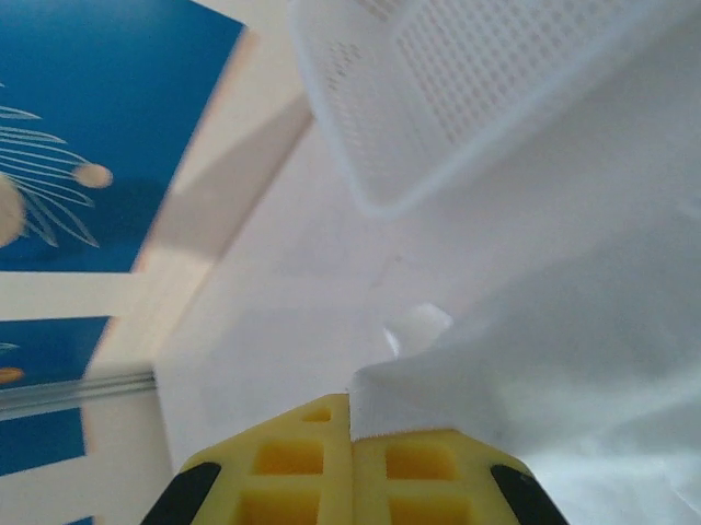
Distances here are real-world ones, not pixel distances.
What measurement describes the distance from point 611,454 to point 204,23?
0.474 m

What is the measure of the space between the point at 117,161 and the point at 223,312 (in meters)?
0.291

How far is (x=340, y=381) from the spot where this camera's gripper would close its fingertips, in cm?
40.2

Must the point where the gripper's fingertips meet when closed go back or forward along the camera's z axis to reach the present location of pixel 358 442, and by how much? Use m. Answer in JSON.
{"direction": "back", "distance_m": 0.024}

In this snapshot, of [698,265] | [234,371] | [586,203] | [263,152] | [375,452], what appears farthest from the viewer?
[234,371]

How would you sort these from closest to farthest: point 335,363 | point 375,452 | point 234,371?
point 375,452, point 335,363, point 234,371

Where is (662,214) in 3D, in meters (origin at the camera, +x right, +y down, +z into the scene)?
(0.197, -0.030, 0.267)

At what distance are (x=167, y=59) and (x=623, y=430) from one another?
0.478 m

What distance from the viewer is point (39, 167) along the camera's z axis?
0.450 meters

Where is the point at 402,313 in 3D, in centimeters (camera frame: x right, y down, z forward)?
(5.3, 5.0, 42.0)

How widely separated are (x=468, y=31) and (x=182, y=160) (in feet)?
1.130

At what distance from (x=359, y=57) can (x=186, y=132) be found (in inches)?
8.55

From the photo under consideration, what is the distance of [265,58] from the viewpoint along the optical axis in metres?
0.448

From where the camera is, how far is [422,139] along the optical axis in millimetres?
387

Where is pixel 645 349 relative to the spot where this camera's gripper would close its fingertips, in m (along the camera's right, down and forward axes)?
(0.174, 0.018, 0.158)

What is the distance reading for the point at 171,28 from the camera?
1.275 feet

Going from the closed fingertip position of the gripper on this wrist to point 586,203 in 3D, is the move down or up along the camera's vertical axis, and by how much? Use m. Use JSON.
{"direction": "up", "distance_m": 0.075}

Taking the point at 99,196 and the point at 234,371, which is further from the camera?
the point at 234,371

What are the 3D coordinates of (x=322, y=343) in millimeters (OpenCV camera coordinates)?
(-30, 96, 508)

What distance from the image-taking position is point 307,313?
0.532m

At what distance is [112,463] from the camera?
0.837 m

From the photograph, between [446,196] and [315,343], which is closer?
[446,196]

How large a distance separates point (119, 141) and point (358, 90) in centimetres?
26.9

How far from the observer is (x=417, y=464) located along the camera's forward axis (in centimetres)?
7.3

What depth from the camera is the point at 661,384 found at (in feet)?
0.808

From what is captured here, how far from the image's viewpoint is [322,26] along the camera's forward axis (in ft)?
1.289

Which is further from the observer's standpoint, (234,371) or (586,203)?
(234,371)
